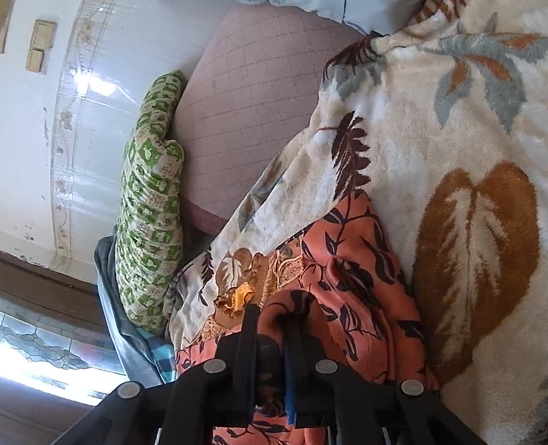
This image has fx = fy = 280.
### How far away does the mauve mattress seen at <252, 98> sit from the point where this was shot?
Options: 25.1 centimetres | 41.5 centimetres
41.5 centimetres

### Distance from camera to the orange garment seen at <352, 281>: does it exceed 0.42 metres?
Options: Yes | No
No

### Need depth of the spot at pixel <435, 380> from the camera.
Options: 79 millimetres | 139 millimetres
139 millimetres

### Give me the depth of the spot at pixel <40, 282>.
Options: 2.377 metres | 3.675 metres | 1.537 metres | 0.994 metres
0.994 metres

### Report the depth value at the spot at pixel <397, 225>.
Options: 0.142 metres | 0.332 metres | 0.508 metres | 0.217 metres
0.217 metres

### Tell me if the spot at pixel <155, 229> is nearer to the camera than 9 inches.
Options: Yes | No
No

